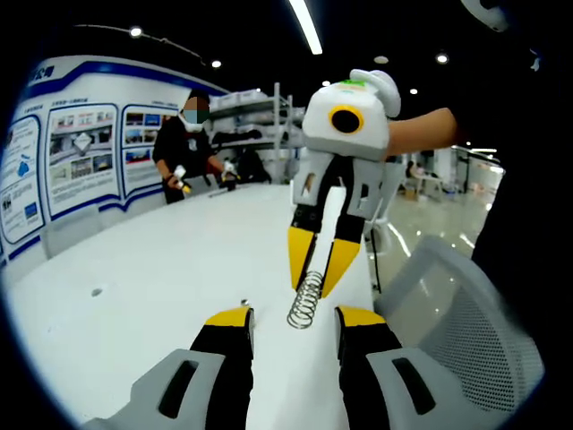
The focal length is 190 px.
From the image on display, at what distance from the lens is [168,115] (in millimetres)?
1912

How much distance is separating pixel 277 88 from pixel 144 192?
6.725 feet

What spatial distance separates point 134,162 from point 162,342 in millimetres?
2320

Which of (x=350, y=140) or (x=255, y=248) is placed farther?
(x=255, y=248)

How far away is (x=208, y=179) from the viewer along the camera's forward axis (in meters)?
1.52

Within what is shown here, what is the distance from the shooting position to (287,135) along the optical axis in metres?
2.63

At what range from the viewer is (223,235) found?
626 millimetres

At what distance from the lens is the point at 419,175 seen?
14.086ft

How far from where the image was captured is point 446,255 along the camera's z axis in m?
0.21

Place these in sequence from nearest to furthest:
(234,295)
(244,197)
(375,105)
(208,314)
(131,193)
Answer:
(375,105) → (208,314) → (234,295) → (244,197) → (131,193)

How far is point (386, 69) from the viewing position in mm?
2617

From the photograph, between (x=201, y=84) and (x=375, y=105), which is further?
(x=201, y=84)

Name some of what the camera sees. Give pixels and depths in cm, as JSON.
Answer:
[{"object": "spring", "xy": [305, 303], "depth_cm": 12.7}]

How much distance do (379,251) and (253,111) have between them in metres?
2.63

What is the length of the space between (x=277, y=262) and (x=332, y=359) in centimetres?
29.0

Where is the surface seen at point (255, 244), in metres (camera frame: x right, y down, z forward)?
(-0.109, 0.074, 0.567)

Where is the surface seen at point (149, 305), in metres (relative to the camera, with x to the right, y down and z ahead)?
(-0.285, 0.173, 0.274)

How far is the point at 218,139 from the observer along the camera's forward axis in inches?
90.13
